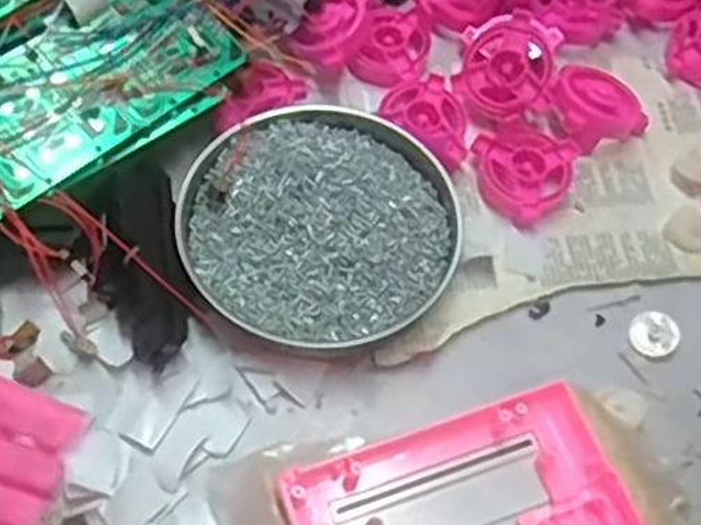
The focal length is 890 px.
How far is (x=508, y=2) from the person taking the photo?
0.512m

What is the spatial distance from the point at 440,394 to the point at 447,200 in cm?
9.7

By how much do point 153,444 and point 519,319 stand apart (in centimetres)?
18.8

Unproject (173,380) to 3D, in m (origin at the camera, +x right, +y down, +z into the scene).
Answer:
(-0.082, 0.055, 0.410)

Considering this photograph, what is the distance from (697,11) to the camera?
537mm

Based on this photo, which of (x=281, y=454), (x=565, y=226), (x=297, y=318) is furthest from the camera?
(x=565, y=226)

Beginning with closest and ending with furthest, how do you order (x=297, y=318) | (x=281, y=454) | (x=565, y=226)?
(x=281, y=454) < (x=297, y=318) < (x=565, y=226)

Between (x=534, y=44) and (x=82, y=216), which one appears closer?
(x=82, y=216)

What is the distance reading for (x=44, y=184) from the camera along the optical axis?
0.407 m

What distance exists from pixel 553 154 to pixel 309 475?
0.224 metres

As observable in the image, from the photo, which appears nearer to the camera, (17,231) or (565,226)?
(17,231)

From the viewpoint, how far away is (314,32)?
49.3cm

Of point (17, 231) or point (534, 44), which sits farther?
point (534, 44)

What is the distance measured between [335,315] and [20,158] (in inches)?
6.43

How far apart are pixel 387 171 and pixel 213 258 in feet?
0.330

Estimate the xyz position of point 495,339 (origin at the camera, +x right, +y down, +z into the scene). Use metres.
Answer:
(0.072, 0.038, 0.446)

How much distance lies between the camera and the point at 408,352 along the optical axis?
16.76 inches

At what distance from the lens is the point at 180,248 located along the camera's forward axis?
426mm

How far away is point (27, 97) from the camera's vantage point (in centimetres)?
41.8

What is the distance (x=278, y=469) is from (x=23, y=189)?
0.565 feet

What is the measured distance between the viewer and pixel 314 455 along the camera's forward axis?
0.384 m

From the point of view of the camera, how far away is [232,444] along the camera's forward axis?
40.3 centimetres

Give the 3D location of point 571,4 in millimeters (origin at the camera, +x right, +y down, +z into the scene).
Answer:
(128, -150, 531)
